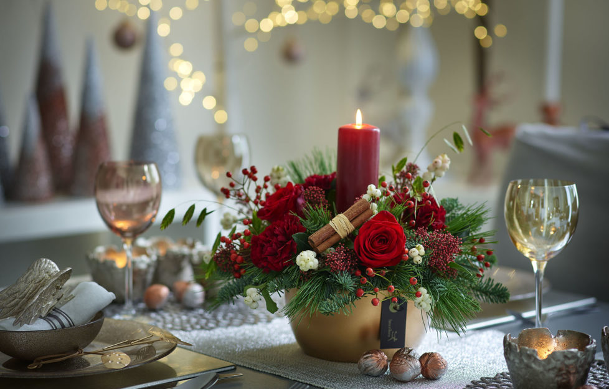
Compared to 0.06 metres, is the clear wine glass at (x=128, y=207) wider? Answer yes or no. Yes.
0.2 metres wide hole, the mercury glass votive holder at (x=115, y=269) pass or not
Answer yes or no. Yes.
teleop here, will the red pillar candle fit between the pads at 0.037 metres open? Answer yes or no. No.
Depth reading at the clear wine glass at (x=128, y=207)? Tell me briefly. That's 1.41 metres.
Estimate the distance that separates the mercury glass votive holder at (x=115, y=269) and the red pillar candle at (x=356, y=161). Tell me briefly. That's roughly 0.44 metres.
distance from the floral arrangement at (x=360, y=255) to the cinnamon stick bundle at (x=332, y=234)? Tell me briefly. Somewhere around 0.04 metres.
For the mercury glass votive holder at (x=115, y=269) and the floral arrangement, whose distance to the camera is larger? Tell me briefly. That would be the mercury glass votive holder.
